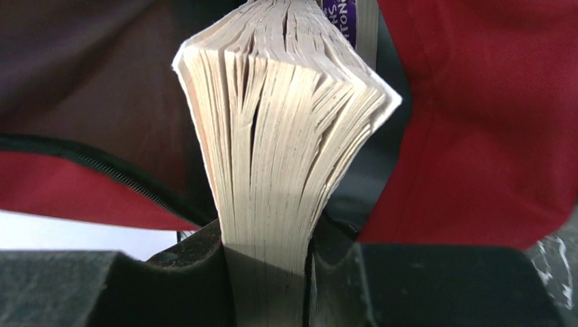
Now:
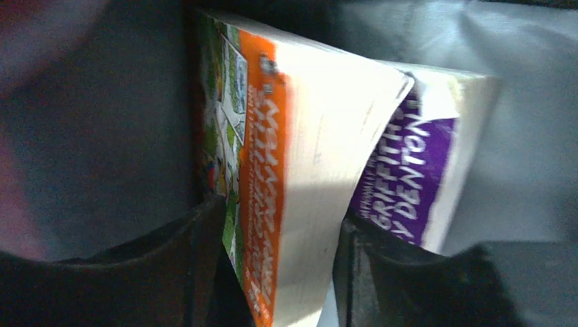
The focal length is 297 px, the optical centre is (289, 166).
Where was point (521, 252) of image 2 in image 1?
on the gripper
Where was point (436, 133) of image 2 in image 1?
[351, 10]
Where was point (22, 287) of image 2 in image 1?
on the gripper
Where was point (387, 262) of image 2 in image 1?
on the gripper
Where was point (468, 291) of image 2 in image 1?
on the gripper
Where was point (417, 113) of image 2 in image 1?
[341, 2]
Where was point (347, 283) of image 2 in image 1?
on the gripper
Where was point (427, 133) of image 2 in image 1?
[347, 12]
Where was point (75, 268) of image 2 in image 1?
on the gripper
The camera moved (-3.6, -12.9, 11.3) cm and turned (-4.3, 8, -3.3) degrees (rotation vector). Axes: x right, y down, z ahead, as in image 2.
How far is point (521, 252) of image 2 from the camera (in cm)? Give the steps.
Same point in image 1: it moves with the camera, so can't triangulate
Depth by eye ≈ 3.3 cm
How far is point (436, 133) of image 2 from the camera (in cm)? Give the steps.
Same point in image 1: (351, 10)
Lens distortion: small
Corrected for the turn = (351, 10) rotated by (4.3, -8, 3.3) degrees = (320, -13)
Shift in y = -13 - 133 = -146 px
Pixels from centre = -13 - 166 = -179 px
Depth = (focal length × move down - pixels from centre × move ahead) / shift = (297 × (-12.9) - (-179) × 11.3) / (-146) = (-3831.3 - (-2022.7)) / (-146) = -1808.6 / (-146) = 12.4 cm
